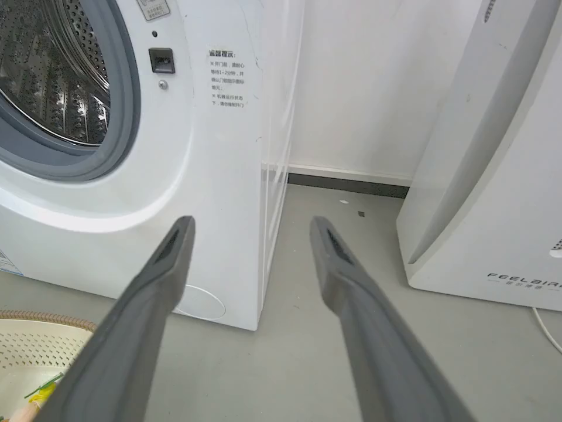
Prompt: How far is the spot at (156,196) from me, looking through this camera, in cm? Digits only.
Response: 36.7

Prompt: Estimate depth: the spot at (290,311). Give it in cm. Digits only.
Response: 60.7

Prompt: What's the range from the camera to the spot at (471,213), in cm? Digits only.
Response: 49.1

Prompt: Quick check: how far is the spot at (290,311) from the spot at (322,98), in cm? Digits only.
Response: 52.9

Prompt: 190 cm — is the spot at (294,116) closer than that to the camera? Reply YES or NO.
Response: YES

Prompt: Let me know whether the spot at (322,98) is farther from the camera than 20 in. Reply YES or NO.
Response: YES

